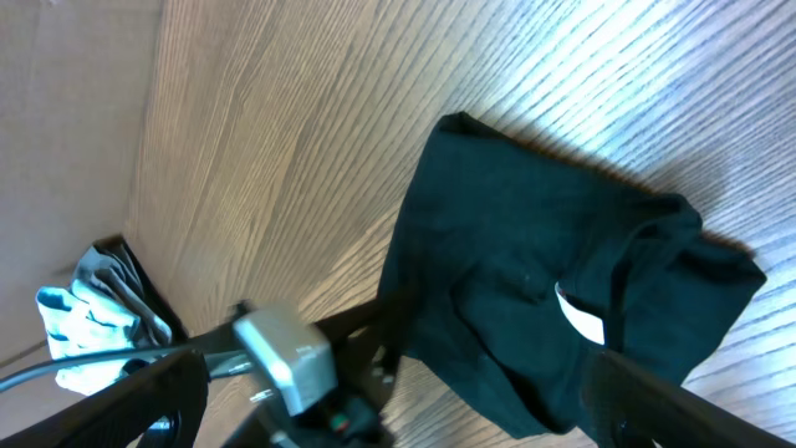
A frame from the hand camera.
(1) Relative to the gripper, is the cloth located at 518,223 on the left?
Solution: no
(2) What is the Euclidean distance from the gripper fingertips to the small white tag in millimetres? A rough figure will do.
Solution: 172 mm from the fingertips.
(3) What depth does the camera see the cloth located at 518,223 at in millimetres? A rough figure will do.
Solution: The camera is 253 mm from the cloth located at 518,223.
